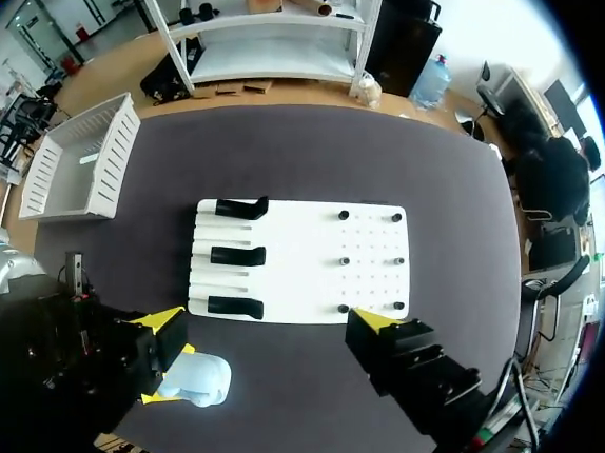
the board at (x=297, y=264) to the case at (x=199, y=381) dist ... 201 mm.
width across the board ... 158 mm.
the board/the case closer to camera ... The case.
